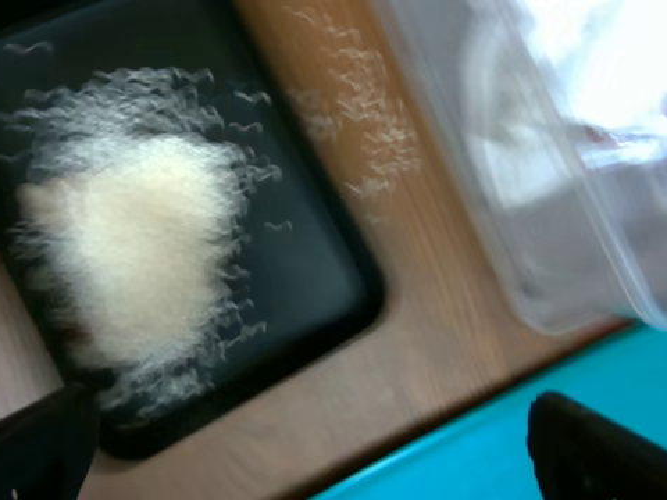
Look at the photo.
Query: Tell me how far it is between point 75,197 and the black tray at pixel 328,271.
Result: 0.160 m.
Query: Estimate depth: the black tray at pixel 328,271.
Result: 0.291 m.
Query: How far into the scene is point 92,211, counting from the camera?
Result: 0.264 m.
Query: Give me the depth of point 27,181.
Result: 0.258 m.
